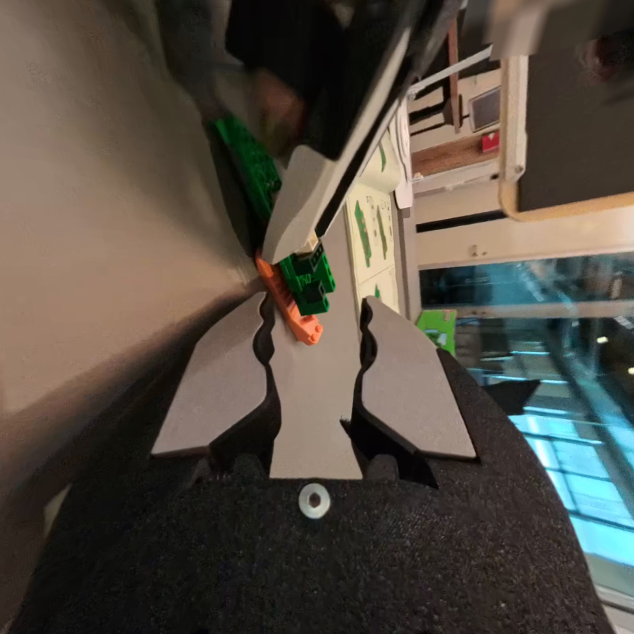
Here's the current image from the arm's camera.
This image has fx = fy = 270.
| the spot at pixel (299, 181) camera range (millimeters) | 98 |
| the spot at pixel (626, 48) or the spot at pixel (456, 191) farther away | spot at pixel (456, 191) |
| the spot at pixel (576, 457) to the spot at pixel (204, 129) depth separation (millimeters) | 4254 |
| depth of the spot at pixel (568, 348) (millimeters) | 4906 |
